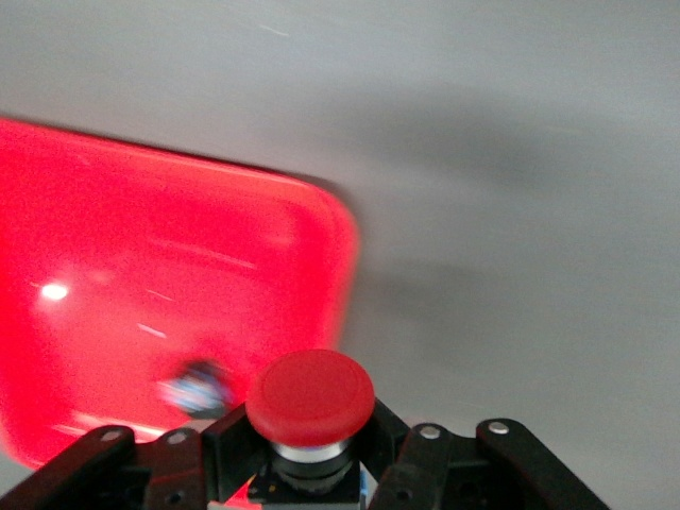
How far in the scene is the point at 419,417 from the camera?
351mm

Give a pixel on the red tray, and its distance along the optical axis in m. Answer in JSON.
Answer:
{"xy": [138, 266], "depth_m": 0.294}

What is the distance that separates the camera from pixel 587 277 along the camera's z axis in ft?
0.896

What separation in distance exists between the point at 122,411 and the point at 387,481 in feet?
1.207

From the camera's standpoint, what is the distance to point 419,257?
0.275m

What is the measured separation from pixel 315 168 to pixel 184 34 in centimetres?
9.9

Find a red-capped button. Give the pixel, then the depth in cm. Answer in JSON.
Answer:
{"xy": [310, 397], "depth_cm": 11.4}

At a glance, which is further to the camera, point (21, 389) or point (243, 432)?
point (21, 389)

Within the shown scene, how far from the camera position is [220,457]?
0.109 metres

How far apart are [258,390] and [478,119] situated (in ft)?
0.622

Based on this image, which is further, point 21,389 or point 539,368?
point 21,389

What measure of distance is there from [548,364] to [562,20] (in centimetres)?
23.2

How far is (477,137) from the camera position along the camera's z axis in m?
0.234

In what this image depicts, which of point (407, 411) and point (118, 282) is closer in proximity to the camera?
point (118, 282)

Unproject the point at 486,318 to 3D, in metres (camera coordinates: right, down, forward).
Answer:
(0.103, 0.042, 0.295)

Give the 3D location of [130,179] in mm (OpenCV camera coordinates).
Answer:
(-136, -51, 261)

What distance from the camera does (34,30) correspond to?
22.3 cm

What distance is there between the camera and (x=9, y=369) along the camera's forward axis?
33.4 centimetres

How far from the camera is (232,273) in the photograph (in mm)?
291
